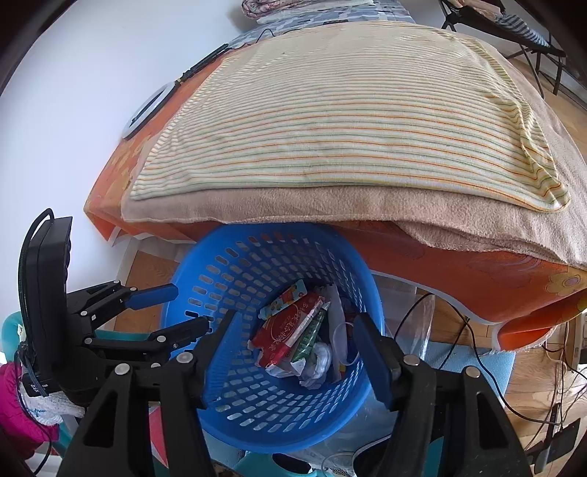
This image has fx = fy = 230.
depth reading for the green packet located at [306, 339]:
36.0 centimeters
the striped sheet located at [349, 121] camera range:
17.0 centimeters
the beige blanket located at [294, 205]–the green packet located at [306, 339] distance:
26.6 centimeters
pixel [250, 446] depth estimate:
15.0 centimeters
